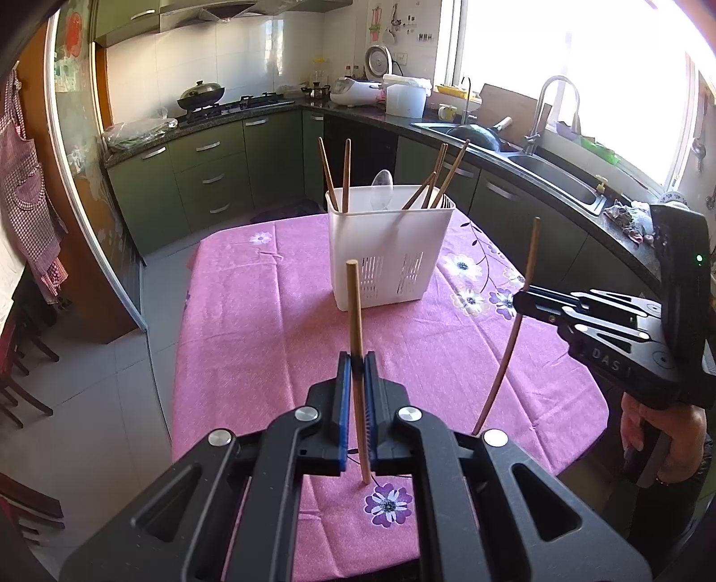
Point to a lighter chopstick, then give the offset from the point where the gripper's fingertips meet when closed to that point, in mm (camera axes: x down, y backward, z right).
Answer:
(353,308), offset (-28, -1, -1)

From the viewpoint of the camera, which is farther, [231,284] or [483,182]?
[483,182]

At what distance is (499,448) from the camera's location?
60 mm

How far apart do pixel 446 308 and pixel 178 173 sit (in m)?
1.64

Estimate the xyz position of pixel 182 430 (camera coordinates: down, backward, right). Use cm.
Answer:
(16.0, -24.5, -20.1)

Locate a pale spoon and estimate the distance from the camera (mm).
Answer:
[383,193], 322 mm

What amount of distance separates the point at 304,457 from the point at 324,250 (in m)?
0.43

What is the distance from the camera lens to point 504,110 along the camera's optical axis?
0.98 meters

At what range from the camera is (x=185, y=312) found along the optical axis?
367mm

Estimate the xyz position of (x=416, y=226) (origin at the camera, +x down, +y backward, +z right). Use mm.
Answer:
(-75, -298, 69)

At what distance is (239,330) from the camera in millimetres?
354

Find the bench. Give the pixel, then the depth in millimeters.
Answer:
(251, 313), 374 millimeters

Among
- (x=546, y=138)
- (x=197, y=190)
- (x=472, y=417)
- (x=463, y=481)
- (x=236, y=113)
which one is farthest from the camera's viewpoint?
(x=197, y=190)

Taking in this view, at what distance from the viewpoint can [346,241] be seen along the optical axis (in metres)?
0.29

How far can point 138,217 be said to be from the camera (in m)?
1.26

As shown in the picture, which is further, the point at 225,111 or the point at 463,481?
the point at 225,111

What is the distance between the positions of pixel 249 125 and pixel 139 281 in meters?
1.16

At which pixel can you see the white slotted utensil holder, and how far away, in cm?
[386,250], 31.6 cm

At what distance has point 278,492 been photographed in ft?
0.16

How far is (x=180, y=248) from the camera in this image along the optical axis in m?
1.60

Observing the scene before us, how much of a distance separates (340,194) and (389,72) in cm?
147.1
